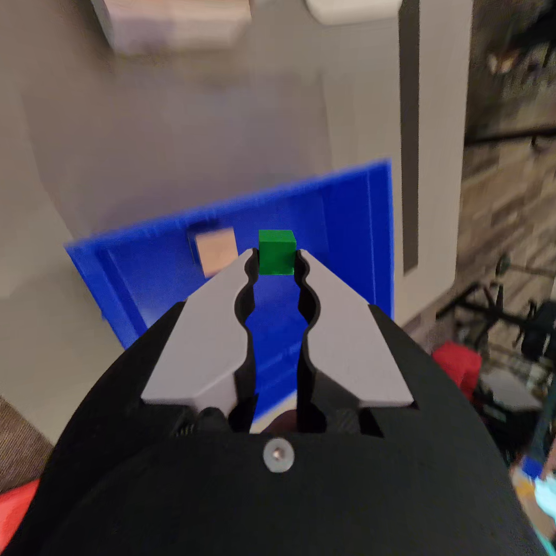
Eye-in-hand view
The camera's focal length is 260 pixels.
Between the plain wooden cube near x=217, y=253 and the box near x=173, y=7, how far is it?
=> Straight line: 7.1 inches.
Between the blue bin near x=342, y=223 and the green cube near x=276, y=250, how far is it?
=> Straight line: 9.2 inches.
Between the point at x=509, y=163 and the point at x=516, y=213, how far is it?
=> Straight line: 23.9 inches.
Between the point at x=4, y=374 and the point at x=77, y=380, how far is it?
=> Straight line: 2.1 inches.
